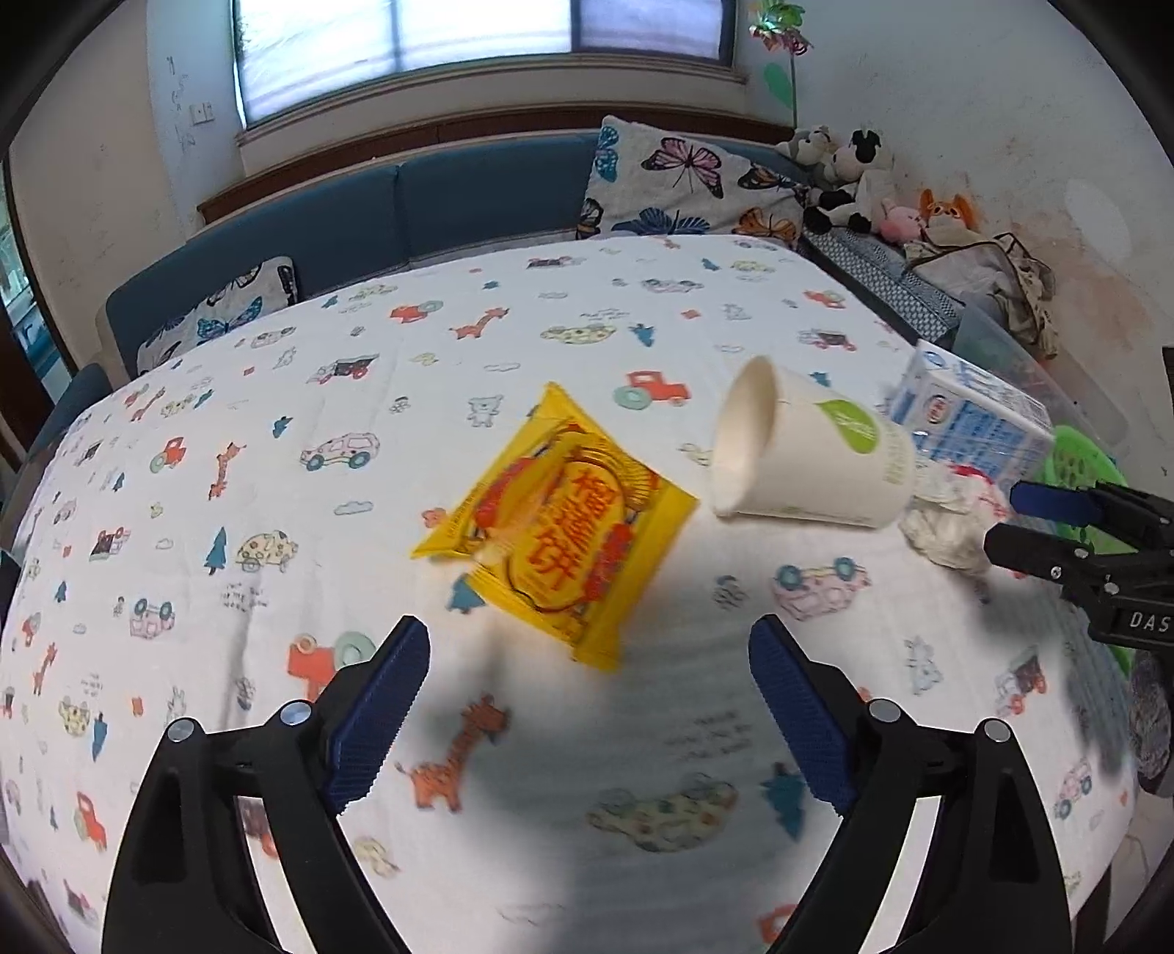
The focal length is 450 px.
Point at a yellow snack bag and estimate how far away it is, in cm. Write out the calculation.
Pixel: (580, 521)
Edges: (487, 472), (639, 594)
Span in pixels = sqrt((639 - 487)**2 + (594 - 472)**2) = 195 px
Actual span ~ 7.5 cm
Depth = focal length * actual span / span in pixels = 450 * 7.5 / 195 = 17.3 cm
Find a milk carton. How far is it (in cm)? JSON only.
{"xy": [963, 415], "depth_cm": 18.6}
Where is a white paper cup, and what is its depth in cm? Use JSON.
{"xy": [800, 452], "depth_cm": 15.3}
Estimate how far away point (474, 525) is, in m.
0.165
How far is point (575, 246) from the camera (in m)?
0.412
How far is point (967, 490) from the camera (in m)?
0.157
